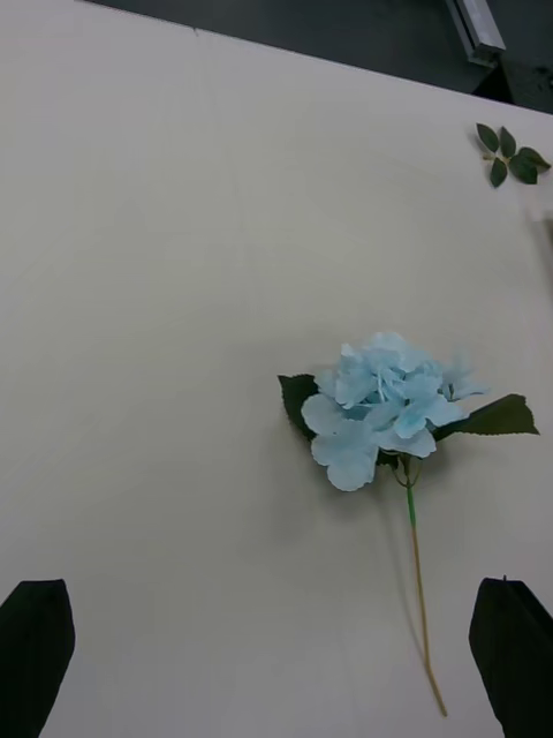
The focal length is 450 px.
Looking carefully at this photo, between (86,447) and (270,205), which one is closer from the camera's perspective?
(86,447)

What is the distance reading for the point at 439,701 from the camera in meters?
0.345

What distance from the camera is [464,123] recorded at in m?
0.603

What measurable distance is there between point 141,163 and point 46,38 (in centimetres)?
13.3

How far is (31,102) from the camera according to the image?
355mm

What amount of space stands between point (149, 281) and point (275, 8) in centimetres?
186.1

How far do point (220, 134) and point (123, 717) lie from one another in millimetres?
457

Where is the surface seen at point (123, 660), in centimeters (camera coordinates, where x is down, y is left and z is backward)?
(17.6, 9.1, -27.1)

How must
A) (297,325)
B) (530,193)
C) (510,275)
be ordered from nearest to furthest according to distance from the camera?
(297,325) → (510,275) → (530,193)

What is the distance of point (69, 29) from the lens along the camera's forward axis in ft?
1.279

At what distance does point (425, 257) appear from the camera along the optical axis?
1.606ft

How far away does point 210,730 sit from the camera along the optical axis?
10.93 inches

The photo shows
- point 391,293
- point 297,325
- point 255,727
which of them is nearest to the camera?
point 255,727

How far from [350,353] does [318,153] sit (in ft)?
0.780

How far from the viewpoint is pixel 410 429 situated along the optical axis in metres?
0.301

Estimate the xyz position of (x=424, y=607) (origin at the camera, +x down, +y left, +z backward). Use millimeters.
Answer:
(193, -122, -363)

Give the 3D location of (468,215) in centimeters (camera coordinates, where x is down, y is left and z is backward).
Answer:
(-18.7, -23.6, -54.5)

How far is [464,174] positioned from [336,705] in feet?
1.903

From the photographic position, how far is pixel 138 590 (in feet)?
0.934

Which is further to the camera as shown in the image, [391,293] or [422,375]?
[391,293]

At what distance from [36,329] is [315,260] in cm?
24.4

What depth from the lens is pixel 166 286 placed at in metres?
0.355

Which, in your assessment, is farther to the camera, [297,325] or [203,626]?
[297,325]
